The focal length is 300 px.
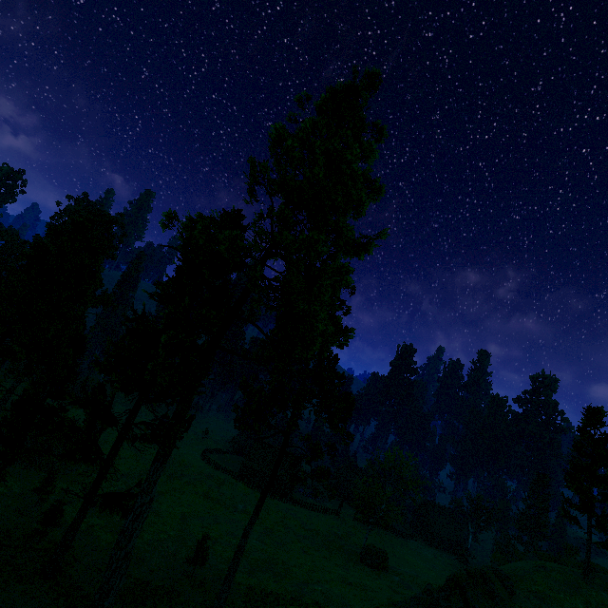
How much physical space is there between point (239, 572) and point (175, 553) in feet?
22.9

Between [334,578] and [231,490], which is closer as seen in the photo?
[334,578]

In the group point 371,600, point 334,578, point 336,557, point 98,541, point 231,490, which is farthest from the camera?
point 231,490

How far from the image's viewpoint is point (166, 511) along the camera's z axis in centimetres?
3916

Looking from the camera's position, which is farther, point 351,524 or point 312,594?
point 351,524

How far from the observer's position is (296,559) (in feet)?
125

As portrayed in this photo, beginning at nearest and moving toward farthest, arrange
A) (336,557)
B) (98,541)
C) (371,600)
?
(98,541) → (371,600) → (336,557)

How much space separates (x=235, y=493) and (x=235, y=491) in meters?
0.61

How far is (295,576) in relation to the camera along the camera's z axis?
111 feet

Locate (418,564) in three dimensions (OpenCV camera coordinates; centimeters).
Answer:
(1975, 4498, 5244)

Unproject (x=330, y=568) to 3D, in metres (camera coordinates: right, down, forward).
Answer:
(3.21, 32.47, 37.31)

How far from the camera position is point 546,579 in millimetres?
28438

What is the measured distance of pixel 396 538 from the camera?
2501 inches

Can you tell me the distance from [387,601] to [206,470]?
35.6 meters

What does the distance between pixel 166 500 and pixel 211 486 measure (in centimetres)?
982

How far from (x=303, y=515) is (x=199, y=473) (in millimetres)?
20032

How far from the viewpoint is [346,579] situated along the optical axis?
34.8 m

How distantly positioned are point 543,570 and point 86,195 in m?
102

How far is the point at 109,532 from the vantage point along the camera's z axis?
31047mm

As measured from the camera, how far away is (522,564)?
1225 inches

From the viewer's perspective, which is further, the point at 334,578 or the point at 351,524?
the point at 351,524

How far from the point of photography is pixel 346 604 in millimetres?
29672

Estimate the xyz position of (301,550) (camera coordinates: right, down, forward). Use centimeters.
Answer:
(-33, 3381, 4169)
